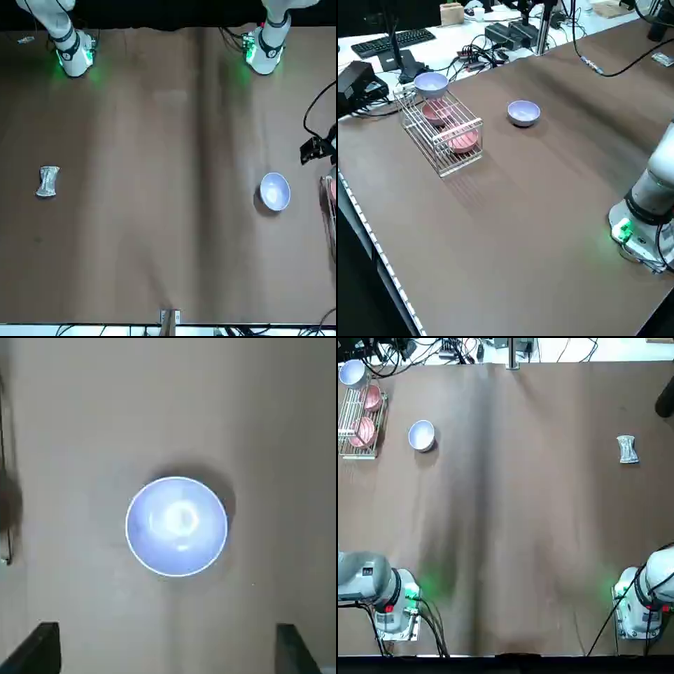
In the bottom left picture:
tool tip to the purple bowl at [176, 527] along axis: 381 mm.
